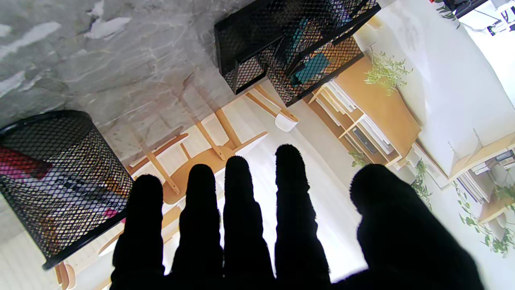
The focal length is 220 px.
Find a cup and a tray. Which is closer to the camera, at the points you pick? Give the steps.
Cup: at (52, 181), depth ≈ 16.4 cm
Tray: at (289, 44), depth ≈ 21.7 cm
Comparison: 16.4 < 21.7
Closer: cup
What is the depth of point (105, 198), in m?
0.179
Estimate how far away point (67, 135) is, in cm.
17.6
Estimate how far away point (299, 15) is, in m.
0.210
